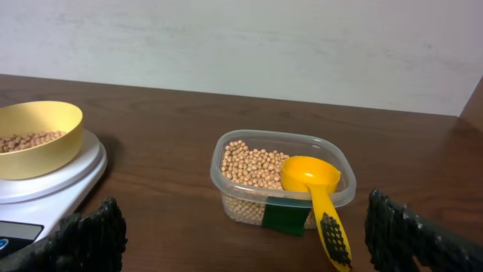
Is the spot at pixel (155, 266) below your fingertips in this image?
Yes.
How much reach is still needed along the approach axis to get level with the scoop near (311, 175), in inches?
Roughly 6.8 in.
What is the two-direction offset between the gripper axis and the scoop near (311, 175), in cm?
Right: 8.5 cm; down: 9.4 cm.
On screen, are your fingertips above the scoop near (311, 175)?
No.
